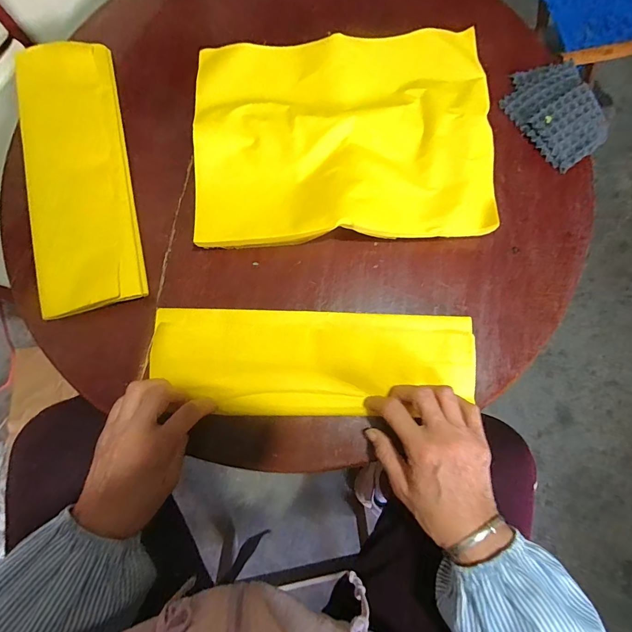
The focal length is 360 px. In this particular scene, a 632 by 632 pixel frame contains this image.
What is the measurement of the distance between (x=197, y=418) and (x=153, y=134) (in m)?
0.375

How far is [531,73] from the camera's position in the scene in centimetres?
47.4

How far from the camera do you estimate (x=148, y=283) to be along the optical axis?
1.375 feet

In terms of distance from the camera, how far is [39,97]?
430 millimetres

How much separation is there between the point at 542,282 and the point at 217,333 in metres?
0.385

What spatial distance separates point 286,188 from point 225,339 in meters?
0.188

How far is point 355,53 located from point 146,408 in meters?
0.477

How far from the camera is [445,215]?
412mm

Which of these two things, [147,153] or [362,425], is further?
[147,153]

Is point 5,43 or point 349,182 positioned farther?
point 5,43

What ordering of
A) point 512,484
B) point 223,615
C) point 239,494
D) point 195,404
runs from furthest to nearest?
point 239,494 → point 512,484 → point 195,404 → point 223,615

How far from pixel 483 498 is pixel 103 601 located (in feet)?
1.060

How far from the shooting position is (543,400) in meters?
0.887

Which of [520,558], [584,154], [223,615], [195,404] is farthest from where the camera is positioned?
[584,154]

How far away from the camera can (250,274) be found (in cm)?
43.0

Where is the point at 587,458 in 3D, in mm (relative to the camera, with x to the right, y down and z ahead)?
(646, 338, 861)

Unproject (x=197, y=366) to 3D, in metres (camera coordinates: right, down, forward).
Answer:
(-0.130, 0.054, 0.393)

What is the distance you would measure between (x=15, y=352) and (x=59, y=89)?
74.5cm

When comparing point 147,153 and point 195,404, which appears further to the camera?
point 147,153

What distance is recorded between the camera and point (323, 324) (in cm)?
40.0

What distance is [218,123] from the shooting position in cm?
42.5

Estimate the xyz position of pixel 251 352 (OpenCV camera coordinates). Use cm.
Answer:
(-7.1, 3.9, 39.6)

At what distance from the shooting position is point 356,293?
42.5 cm
